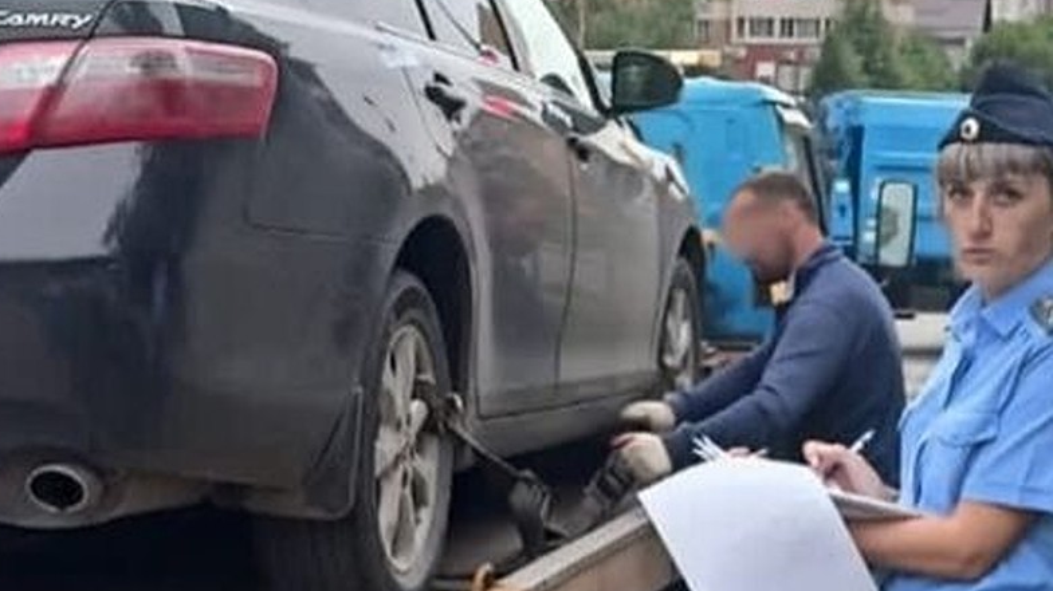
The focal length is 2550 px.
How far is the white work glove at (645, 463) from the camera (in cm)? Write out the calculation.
Opposite edges: (609, 461), (672, 461)
True span ≈ 13.4 cm
Span in the image = 672 - 609 = 63 px
Distance from the camera = focal length * true span / span in the image = 2550 * 13.4 / 63 = 542.4 cm
